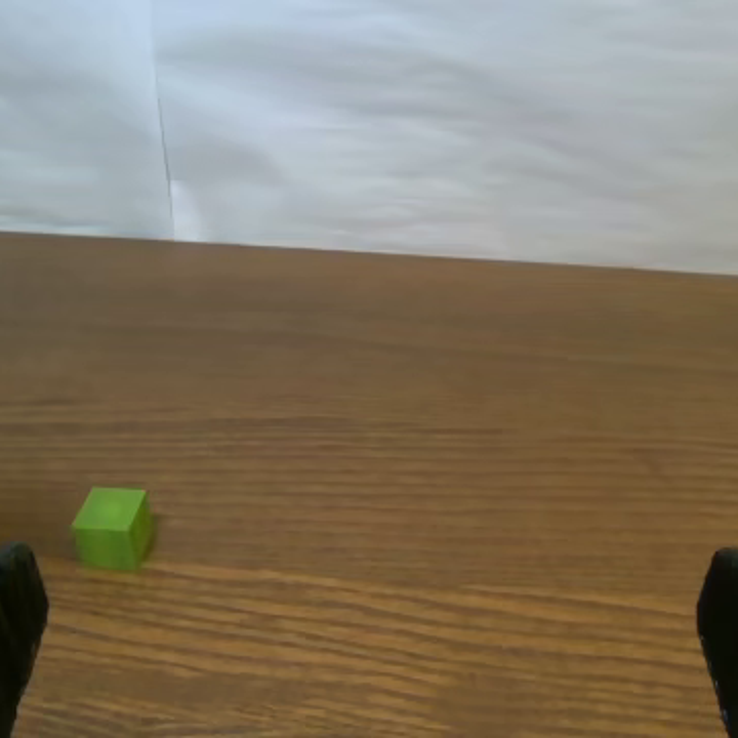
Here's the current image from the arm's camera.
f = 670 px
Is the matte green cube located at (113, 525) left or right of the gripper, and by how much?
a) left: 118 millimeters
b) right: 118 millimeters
a)
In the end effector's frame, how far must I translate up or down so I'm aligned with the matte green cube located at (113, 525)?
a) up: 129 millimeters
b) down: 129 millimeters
b)
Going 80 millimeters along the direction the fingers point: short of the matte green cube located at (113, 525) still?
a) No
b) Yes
b)
